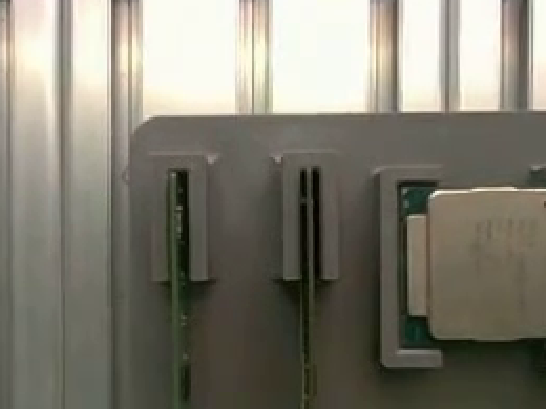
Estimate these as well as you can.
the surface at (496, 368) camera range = 249 millimetres
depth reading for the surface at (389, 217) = 243 millimetres
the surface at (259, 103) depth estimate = 263 millimetres
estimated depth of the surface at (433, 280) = 238 millimetres
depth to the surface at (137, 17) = 265 millimetres
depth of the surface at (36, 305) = 251 millimetres
